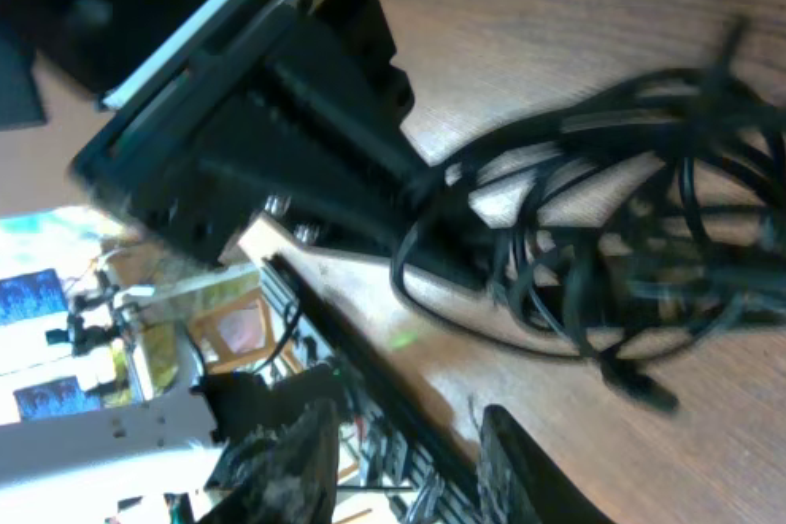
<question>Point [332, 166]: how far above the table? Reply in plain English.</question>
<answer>It's 164 millimeters up.</answer>
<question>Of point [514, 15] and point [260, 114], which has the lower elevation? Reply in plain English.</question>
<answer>Point [514, 15] is lower.</answer>
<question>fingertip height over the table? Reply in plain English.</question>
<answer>The drop is 182 millimeters.</answer>
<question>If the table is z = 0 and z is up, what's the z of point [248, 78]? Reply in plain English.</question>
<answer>It's 173 millimeters up.</answer>
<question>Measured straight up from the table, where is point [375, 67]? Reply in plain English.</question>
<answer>It's 118 millimeters up.</answer>
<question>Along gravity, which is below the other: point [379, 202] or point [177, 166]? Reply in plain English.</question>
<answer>It's point [379, 202].</answer>
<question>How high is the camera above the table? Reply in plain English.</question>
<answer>It's 228 millimeters up.</answer>
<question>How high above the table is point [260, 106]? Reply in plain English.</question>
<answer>Its height is 173 millimeters.</answer>
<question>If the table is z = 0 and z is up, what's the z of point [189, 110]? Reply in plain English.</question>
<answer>It's 188 millimeters up.</answer>
